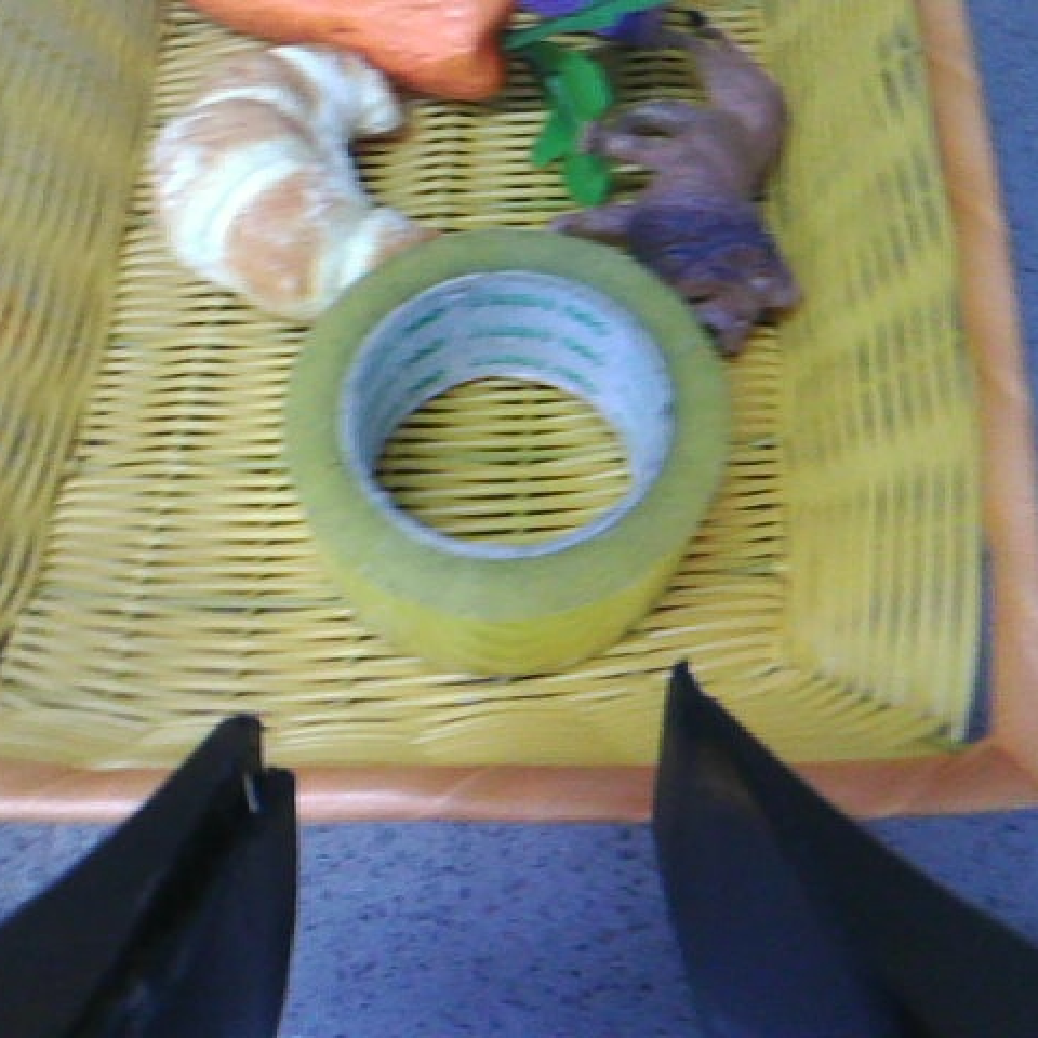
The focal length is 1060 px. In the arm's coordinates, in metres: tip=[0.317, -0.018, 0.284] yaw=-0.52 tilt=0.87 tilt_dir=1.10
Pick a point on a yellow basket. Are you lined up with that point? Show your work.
Yellow basket: at (37, 561)
Where the gripper would land if it went straight down: (518, 956)
Offset right in the picture ≈ -0.130 m
Offset up in the picture ≈ 0.103 m
Picture right, in the arm's axes = (cos(yaw), sin(yaw)) = (cos(-0.52), sin(-0.52)) = (0.868, -0.497)
Picture up, in the arm's axes = (-sin(yaw), cos(yaw)) = (0.497, 0.868)
Move = offset right × picture right + offset up × picture up = -0.130 × (0.868, -0.497) + 0.103 × (0.497, 0.868) = (-0.062, 0.154) m
Target = tip + move = (0.317, -0.018) + (-0.062, 0.154) = (0.255, 0.136) m
Distance to move = √((-0.062)² + 0.154²) = 0.166 m
Lined up (within 0.02 m)? 0.166 ≥ 0.02, so no
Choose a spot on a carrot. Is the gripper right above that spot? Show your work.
Carrot: at (437, 44)
Where the gripper would land if it went straight down: (518, 956)
Offset right in the picture ≈ -0.014 m
Offset up in the picture ≈ 0.276 m
Picture right, in the arm's axes = (cos(yaw), sin(yaw)) = (cos(-0.52), sin(-0.52)) = (0.868, -0.497)
Picture up, in the arm's axes = (-sin(yaw), cos(yaw)) = (0.497, 0.868)
Move = offset right × picture right + offset up × picture up = -0.014 × (0.868, -0.497) + 0.276 × (0.497, 0.868) = (0.125, 0.247) m
Target = tip + move = (0.317, -0.018) + (0.125, 0.247) = (0.442, 0.229) m
Distance to move = √(0.125² + 0.247²) = 0.277 m
Lined up (within 0.02 m)? 0.277 ≥ 0.02, so no
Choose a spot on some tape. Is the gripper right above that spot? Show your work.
Tape: at (563, 312)
Where the gripper would land if it went straight down: (518, 956)
Offset right in the picture ≈ 0.019 m
Offset up in the picture ≈ 0.155 m
Picture right, in the arm's axes = (cos(yaw), sin(yaw)) = (cos(-0.52), sin(-0.52)) = (0.868, -0.497)
Picture up, in the arm's axes = (-sin(yaw), cos(yaw)) = (0.497, 0.868)
Move = offset right × picture right + offset up × picture up = 0.019 × (0.868, -0.497) + 0.155 × (0.497, 0.868) = (0.094, 0.125) m
Target = tip + move = (0.317, -0.018) + (0.094, 0.125) = (0.411, 0.107) m
Distance to move = √(0.094² + 0.125²) = 0.156 m
Lined up (within 0.02 m)? 0.156 ≥ 0.02, so no
